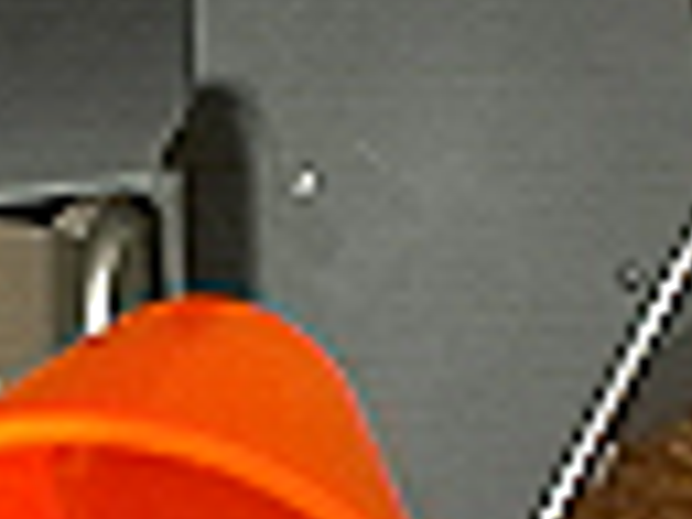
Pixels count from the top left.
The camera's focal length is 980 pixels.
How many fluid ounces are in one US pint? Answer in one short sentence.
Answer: One US pint is 16 US fluid ounces.
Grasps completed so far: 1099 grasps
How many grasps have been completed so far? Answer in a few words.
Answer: 1099 grasps
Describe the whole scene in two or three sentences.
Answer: This is a blurry, low-resolution close-up with a plain grey surface filling much of the view. A bright orange curved object rises from the bottom left, with a beige area and a shiny curved piece behind it. At the lower right, a white diagonal line with dark edges runs beside a brown patch.
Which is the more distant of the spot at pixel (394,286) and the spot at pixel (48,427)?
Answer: The spot at pixel (394,286)
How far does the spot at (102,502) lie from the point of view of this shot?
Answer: 15.4 cm
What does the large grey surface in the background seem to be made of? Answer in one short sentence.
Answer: It looks like smooth painted metal or plastic, though the blur makes it hard to be certain.
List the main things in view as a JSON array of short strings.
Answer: ["bright orange curved object", "grey surface", "thin white diagonal strip", "brown patch", "beige area", "shiny curved piece"]
